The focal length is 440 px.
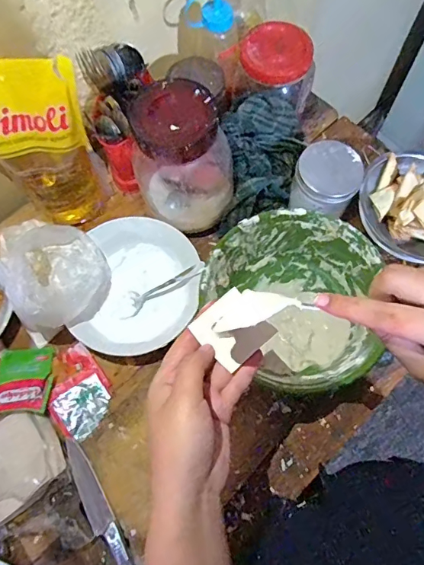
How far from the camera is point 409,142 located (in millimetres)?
1562

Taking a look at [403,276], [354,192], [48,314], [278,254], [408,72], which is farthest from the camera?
[408,72]

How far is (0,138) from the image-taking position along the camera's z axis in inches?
20.94

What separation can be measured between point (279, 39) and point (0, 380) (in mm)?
600

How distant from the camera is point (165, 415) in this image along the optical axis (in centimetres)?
31.1

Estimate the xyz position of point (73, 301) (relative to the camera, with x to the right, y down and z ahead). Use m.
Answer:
(-0.168, 0.023, 0.546)

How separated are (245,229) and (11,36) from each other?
367mm

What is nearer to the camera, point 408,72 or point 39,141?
point 39,141

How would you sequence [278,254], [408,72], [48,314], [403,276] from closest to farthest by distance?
[403,276] < [48,314] < [278,254] < [408,72]

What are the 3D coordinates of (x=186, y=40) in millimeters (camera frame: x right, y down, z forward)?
(-41, -392, 703)

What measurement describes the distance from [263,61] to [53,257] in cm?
39.7

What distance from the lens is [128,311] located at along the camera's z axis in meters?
0.62

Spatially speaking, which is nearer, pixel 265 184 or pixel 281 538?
pixel 281 538

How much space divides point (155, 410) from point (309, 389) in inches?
9.91

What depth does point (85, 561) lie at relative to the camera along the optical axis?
520mm

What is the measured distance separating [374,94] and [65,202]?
1361 millimetres

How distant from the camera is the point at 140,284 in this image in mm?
640

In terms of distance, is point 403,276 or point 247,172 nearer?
point 403,276

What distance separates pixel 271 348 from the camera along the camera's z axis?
0.60 meters

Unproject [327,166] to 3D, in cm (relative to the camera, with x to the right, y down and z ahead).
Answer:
(15.7, -15.8, 58.3)

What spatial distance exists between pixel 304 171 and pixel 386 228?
0.489ft

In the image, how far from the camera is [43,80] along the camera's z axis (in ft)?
1.58

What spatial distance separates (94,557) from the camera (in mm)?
522
